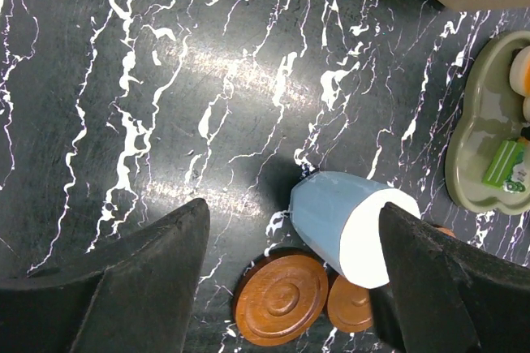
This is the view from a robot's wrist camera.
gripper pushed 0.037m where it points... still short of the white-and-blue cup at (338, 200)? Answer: Yes.
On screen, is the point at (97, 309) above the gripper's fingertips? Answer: No.
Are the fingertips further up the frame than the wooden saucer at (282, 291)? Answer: Yes.
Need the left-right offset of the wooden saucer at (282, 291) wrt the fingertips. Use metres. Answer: Left 0.015m.
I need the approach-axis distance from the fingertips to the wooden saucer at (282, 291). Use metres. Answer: 0.052m.
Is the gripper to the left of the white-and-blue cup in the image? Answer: Yes.
